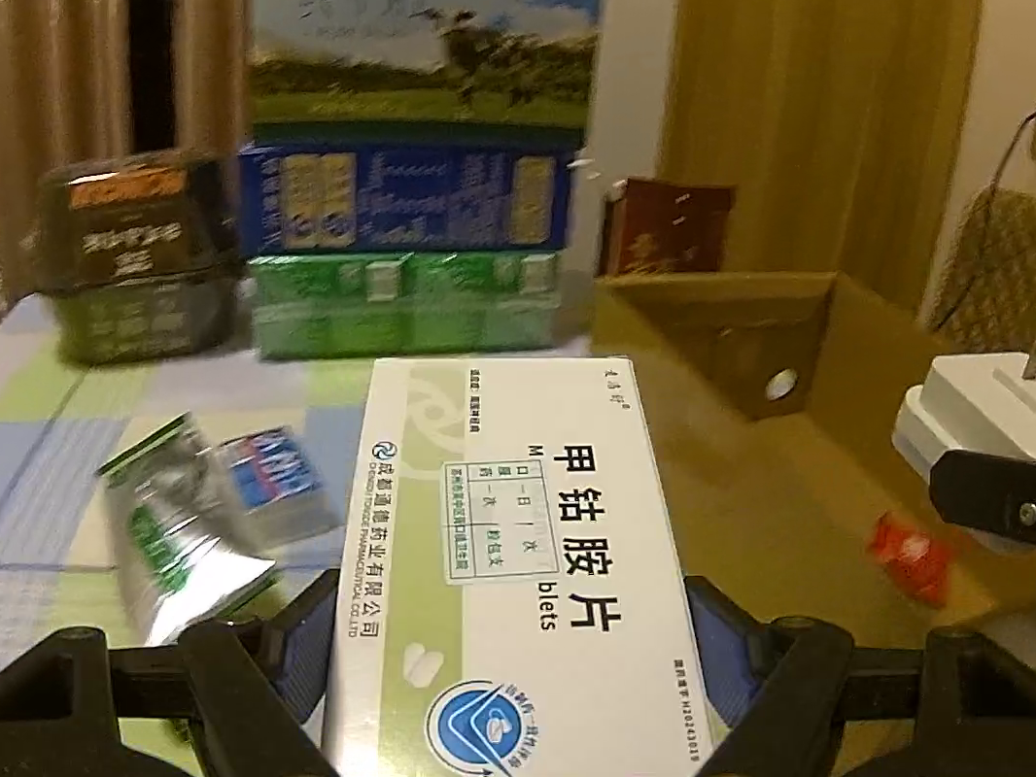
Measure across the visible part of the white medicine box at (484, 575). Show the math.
Real size ~ 6.7 cm
Opposite edges: (341, 578), (679, 571)
Size in pixels = sqrt((679 - 341)**2 + (578 - 571)**2) = 338 px
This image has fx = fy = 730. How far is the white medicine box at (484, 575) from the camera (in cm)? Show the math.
Distance = focal length * real size / size in pixels = 730 * 6.7 / 338 = 14.5 cm
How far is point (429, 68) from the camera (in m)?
0.508
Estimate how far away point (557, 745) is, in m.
0.113
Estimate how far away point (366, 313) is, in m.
0.599
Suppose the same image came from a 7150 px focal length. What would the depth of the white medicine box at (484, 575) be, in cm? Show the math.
Distance = focal length * real size / size in pixels = 7150 * 6.7 / 338 = 141.7 cm
